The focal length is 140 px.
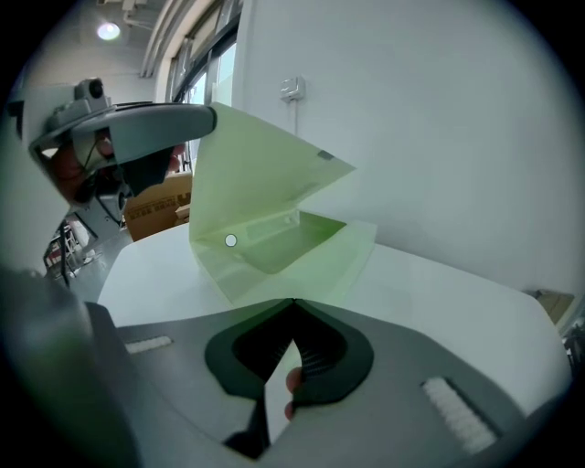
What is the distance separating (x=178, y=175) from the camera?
67.0 cm

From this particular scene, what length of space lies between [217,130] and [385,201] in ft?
1.429

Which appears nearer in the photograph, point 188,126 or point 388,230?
point 188,126

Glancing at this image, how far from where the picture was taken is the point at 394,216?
1.191 feet

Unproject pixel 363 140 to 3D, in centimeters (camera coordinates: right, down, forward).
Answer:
(20.3, -27.1, 34.0)

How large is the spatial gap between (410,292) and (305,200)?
0.438 meters

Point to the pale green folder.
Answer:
(274,228)

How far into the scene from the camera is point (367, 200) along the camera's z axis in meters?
0.396

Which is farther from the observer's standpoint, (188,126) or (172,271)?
(172,271)

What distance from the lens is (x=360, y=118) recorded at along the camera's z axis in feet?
1.043

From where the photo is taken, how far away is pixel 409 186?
0.312 m

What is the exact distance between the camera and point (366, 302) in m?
0.190

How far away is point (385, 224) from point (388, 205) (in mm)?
61

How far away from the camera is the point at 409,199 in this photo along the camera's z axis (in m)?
0.323

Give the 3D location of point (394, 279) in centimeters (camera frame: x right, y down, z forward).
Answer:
(19.1, 9.1, 22.3)

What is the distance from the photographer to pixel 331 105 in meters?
0.345

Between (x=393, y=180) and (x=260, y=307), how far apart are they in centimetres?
44.3

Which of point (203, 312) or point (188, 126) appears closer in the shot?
point (188, 126)
